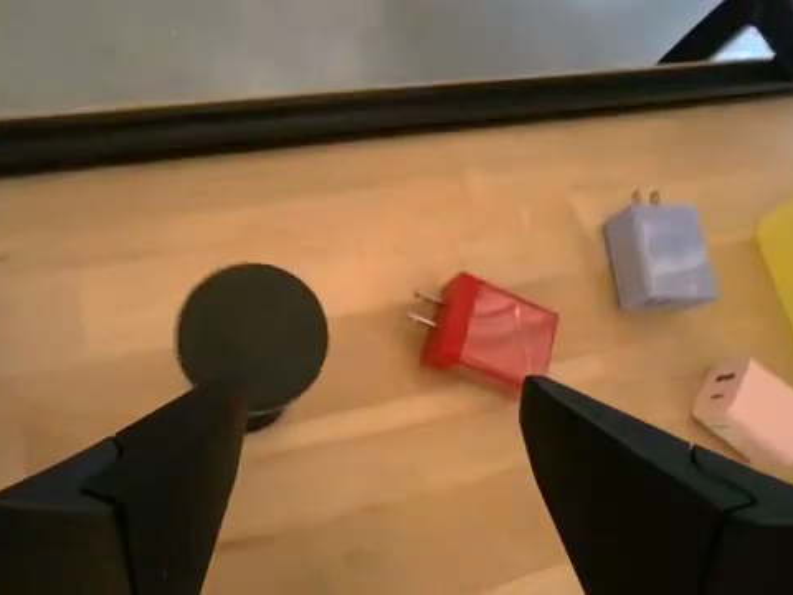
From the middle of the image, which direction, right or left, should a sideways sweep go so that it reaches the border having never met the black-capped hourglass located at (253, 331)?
Right
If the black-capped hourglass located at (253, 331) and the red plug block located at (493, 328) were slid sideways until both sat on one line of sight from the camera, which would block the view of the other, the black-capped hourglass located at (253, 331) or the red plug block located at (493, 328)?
The black-capped hourglass
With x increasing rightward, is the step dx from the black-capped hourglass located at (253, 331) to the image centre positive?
Yes
